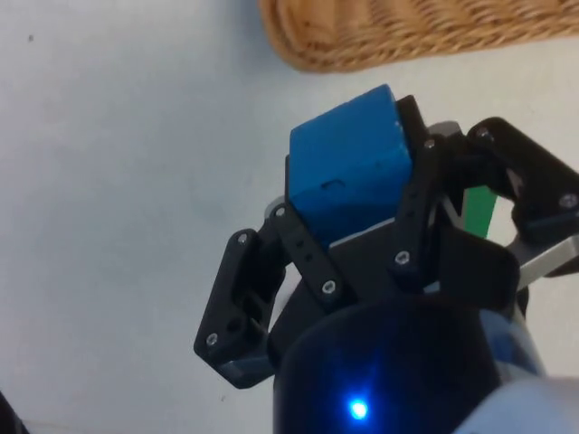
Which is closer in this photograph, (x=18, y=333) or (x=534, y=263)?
(x=534, y=263)

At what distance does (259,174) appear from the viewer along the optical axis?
426 millimetres

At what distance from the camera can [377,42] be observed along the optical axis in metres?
0.30

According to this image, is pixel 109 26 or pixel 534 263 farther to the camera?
pixel 109 26

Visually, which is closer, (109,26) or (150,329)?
(109,26)

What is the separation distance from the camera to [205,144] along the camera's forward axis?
408mm

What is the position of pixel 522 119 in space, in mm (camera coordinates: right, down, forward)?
(169, -79, 407)

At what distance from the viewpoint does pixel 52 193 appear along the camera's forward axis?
0.43m

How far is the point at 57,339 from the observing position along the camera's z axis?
537 mm

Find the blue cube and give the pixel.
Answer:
[349,169]

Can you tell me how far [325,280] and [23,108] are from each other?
0.32 metres

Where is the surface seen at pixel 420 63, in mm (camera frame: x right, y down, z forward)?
(88, -111, 377)

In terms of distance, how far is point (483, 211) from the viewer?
398 mm

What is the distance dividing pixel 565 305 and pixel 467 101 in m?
0.26

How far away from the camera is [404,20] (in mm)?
311

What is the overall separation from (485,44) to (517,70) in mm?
96

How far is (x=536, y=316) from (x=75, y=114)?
455mm

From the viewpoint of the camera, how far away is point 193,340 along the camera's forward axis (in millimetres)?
548
